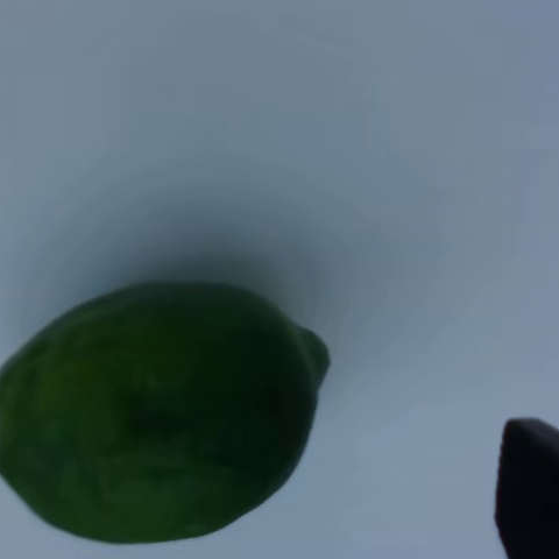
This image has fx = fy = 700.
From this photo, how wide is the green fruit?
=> Approximately 3.2 inches.
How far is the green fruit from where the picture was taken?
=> 6.3 inches, roughly.
